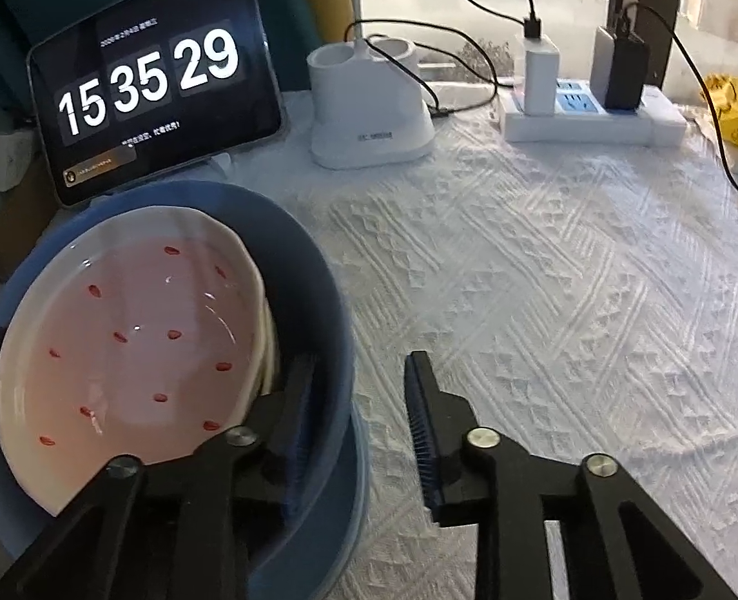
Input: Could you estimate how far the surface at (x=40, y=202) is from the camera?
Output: 29.8cm
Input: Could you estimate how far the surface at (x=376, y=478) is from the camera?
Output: 17.5cm
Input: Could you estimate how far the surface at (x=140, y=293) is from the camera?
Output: 14.7cm
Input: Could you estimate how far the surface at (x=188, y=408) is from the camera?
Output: 14.6cm
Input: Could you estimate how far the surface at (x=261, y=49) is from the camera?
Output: 27.5cm
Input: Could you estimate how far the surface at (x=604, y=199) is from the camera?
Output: 24.6cm
